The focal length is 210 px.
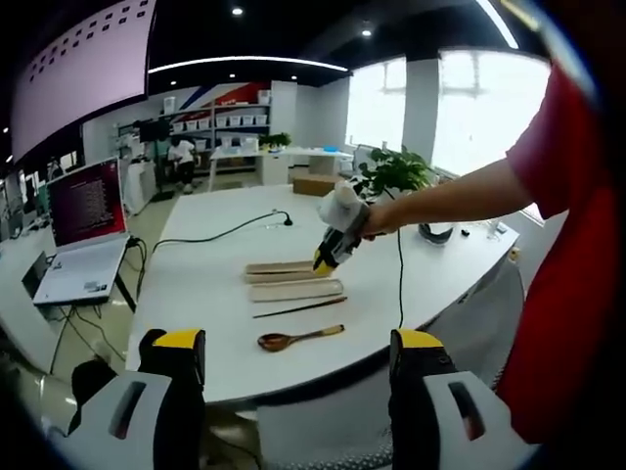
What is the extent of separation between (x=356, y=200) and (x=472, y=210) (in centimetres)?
20.1

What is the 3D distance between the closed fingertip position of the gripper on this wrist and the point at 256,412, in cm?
27.5

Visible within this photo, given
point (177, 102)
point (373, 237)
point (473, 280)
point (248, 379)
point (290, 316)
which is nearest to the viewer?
point (248, 379)

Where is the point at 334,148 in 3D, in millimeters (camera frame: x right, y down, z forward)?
(533, -1784, 3852)

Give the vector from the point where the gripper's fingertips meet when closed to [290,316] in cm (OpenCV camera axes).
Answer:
(-3.6, 12.4, 31.1)

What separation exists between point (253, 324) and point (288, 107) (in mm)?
6255

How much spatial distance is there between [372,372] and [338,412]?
0.109 meters

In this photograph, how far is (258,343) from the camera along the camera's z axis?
0.355m

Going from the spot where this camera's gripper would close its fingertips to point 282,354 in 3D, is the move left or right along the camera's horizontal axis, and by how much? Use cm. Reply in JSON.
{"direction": "left", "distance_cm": 4.5}

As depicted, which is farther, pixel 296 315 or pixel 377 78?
pixel 377 78

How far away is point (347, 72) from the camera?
4012 mm

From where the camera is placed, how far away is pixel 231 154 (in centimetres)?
292.9

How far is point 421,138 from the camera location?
2.678 meters

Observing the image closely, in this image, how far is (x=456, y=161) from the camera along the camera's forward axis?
2.216 metres

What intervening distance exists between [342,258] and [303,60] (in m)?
5.394

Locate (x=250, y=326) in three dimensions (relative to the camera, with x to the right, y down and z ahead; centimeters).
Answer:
(-12.0, 18.8, 40.1)

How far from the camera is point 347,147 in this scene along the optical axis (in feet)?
15.441

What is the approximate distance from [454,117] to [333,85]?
396.8 centimetres

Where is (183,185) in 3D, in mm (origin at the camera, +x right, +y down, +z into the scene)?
(-2690, -1134, 3831)

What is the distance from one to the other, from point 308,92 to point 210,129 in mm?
3104

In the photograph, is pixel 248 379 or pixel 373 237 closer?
pixel 248 379

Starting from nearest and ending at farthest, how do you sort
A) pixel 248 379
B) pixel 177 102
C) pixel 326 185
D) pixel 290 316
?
pixel 248 379, pixel 290 316, pixel 326 185, pixel 177 102

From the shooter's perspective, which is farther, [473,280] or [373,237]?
[473,280]

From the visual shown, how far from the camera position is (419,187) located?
3.320 feet

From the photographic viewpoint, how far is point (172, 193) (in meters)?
3.358

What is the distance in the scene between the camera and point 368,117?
12.587ft

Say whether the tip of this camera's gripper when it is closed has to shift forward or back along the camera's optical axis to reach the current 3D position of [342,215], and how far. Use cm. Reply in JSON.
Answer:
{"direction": "forward", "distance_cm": 20.7}
